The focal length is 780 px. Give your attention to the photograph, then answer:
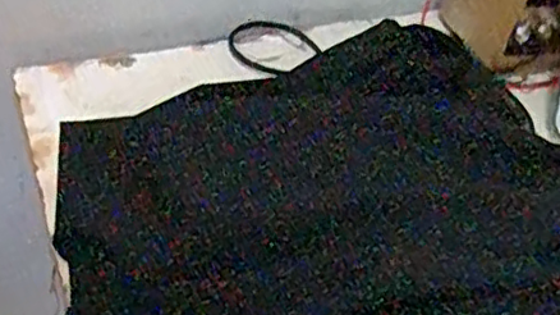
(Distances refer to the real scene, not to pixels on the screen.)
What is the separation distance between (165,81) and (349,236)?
0.189 meters

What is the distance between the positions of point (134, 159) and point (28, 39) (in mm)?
151

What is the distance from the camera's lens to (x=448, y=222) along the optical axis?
37.5cm

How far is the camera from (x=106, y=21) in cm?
48.8

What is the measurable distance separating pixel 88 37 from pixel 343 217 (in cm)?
21.7

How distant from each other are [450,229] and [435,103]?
0.072m

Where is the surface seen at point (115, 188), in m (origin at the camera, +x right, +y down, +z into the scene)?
(-0.078, 0.015, 0.370)

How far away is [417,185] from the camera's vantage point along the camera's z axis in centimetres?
38.4

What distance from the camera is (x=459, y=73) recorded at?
429 millimetres

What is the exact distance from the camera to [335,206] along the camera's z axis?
376mm

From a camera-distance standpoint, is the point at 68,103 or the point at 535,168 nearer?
the point at 535,168

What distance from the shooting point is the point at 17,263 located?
0.635 m

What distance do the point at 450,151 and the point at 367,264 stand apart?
0.075 meters

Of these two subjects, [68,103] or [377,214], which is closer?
[377,214]

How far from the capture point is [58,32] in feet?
1.582

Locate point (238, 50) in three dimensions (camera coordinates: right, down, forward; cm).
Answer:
(-2.7, -7.1, 51.2)

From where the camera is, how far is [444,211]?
0.378m

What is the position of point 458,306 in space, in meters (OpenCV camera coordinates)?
(0.081, 0.067, 0.358)

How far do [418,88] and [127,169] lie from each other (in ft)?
0.517

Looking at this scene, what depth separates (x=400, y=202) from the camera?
1.246 ft
